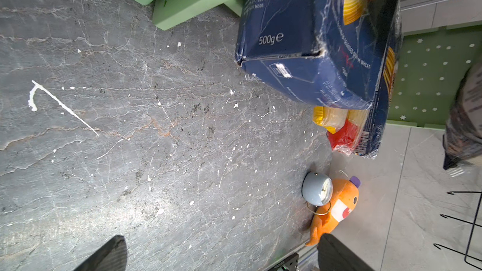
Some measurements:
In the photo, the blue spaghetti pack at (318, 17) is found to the right of the gripper.
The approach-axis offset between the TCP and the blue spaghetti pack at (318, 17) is 63 mm.
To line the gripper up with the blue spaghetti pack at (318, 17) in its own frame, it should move 54 mm to the right and 94 mm up.
